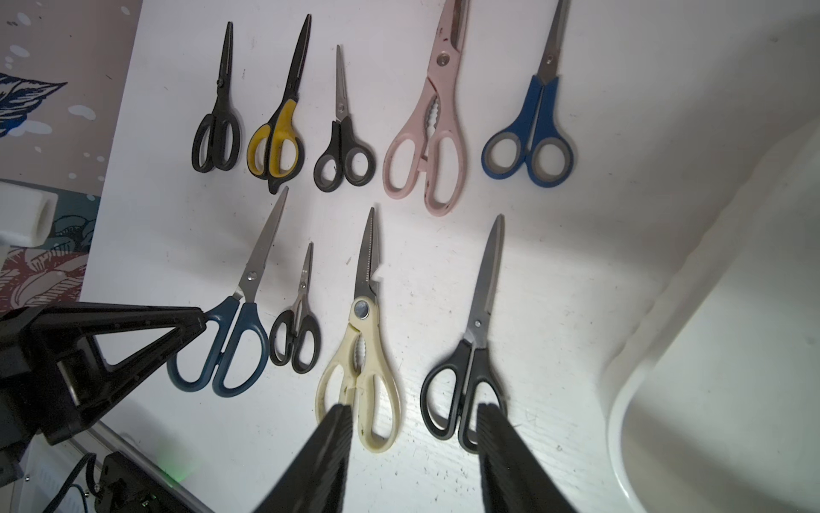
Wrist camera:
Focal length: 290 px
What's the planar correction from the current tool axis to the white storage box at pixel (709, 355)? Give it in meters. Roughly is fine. right: 0.19 m / down: 0.05 m
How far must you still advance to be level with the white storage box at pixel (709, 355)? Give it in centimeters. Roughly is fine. 7 cm
